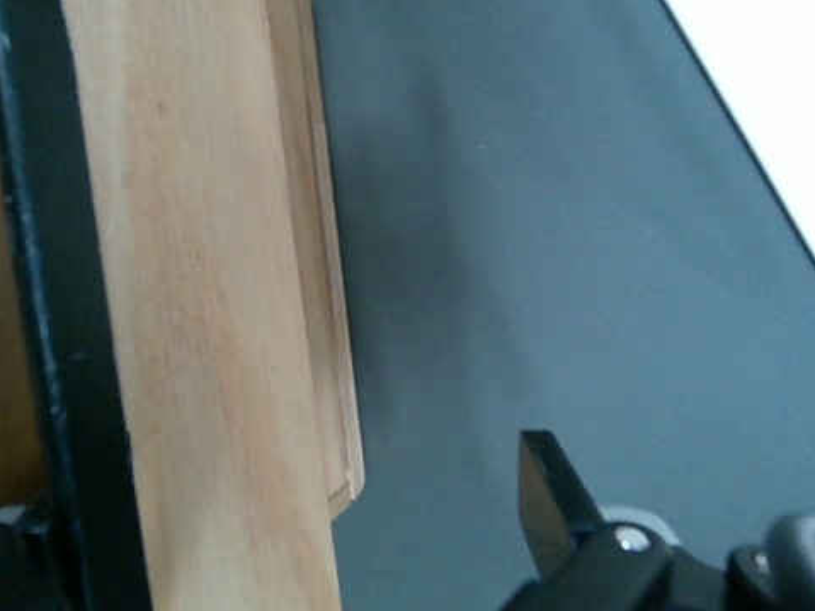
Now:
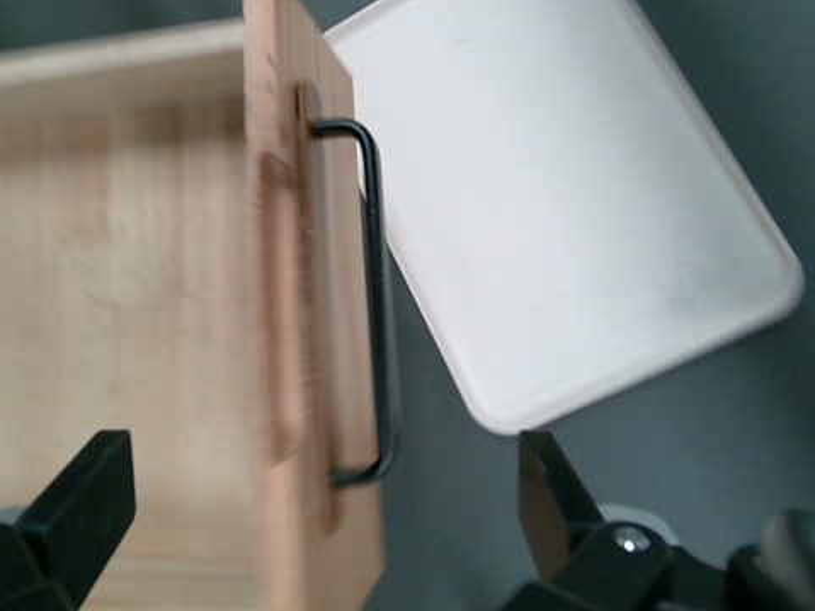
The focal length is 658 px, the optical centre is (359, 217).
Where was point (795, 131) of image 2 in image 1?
out of view
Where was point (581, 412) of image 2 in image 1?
out of view
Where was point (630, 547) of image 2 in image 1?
on the gripper
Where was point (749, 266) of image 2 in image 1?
out of view
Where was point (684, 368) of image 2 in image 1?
out of view
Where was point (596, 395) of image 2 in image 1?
out of view
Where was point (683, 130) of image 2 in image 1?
out of view
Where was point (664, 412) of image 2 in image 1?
out of view
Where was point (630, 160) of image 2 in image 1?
out of view
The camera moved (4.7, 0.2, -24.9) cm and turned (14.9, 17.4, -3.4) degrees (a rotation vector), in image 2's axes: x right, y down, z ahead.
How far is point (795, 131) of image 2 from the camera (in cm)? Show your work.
In image 1: out of view, so can't triangulate
Depth ≈ 50.0 cm
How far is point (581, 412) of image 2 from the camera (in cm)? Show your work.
In image 1: out of view, so can't triangulate
Depth ≈ 52.1 cm
